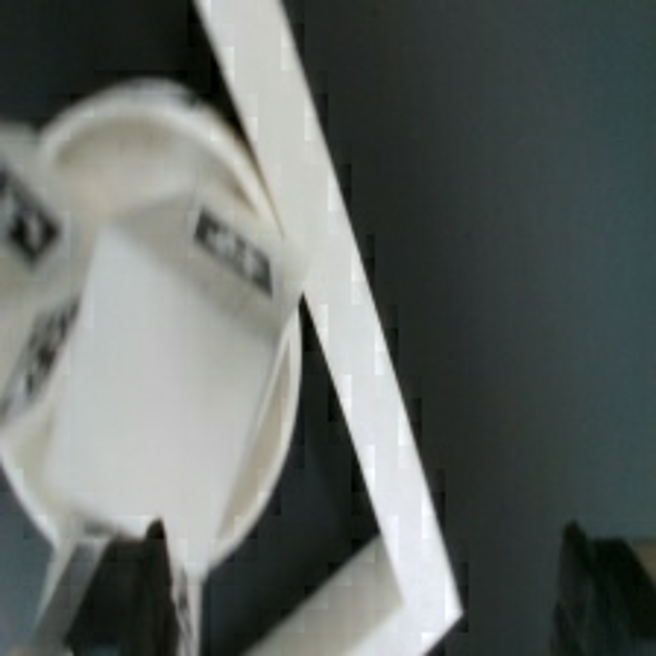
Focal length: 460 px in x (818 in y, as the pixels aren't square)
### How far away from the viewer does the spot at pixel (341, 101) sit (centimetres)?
17.9cm

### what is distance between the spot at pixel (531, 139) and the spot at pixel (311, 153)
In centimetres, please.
10.1cm

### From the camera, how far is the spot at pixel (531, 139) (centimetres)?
19.5cm

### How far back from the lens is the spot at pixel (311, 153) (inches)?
5.9in

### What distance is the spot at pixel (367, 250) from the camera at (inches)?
7.6in

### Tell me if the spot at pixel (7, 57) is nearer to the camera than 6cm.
no

